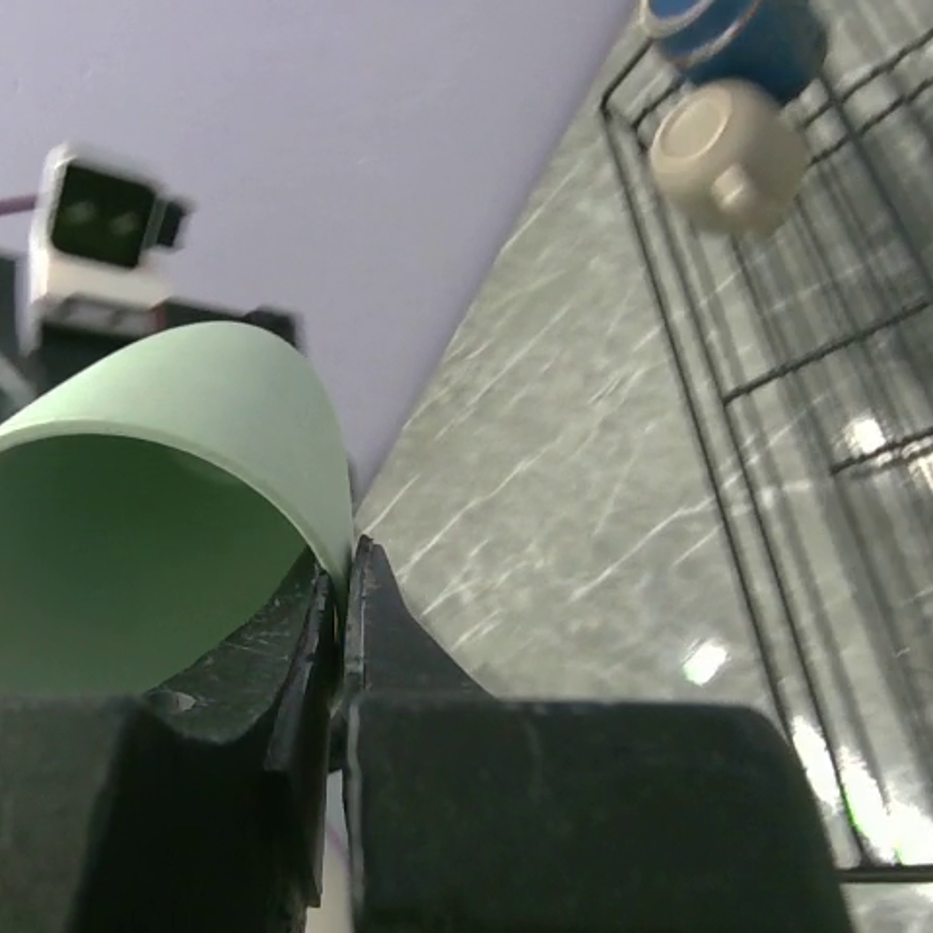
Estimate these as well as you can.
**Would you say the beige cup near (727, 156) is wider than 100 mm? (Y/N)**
N

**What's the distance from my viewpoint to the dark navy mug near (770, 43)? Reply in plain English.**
The estimated depth of the dark navy mug near (770, 43) from the camera is 361 mm.

